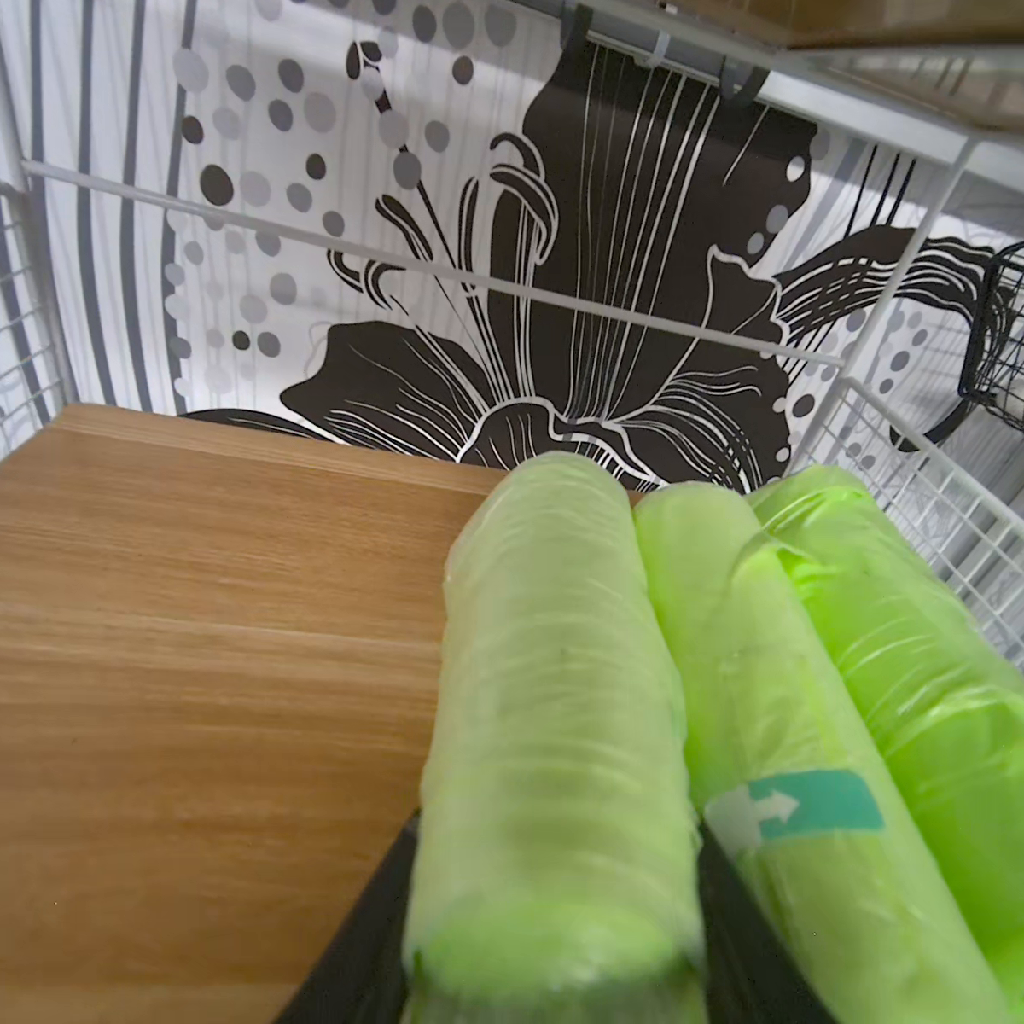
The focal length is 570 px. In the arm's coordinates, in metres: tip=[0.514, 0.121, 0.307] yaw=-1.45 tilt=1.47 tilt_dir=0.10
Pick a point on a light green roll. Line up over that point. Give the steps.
Light green roll: pixel (550, 708)
Spot straight below the gripper: (557, 839)
Gap right in the image ≈ -0.008 m
Gap up in the image ≈ 0.003 m
Image right, in the arm's axes = (cos(yaw), sin(yaw)) = (cos(-1.45), sin(-1.45)) = (0.121, -0.993)
Image up, in the arm's axes = (-sin(yaw), cos(yaw)) = (0.993, 0.121)
Move = gap right · image right + gap up · image up = -0.008 · (0.121, -0.993) + 0.003 · (0.993, 0.121) = (0.002, 0.008) m
Goal = tip + move = (0.514, 0.121) + (0.002, 0.008) = (0.516, 0.129) m
Length of the move = √(0.002² + 0.008²) = 0.008 m
Already lined up (within 0.02 m)? 0.008 < 0.02, so yes
